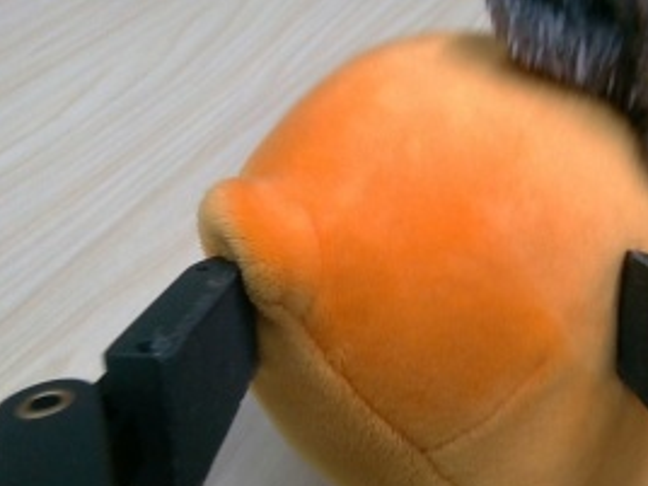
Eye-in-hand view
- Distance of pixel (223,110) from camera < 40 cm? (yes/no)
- yes
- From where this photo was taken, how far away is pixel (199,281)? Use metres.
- 0.084 m
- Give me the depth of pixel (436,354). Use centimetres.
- 7.9 cm
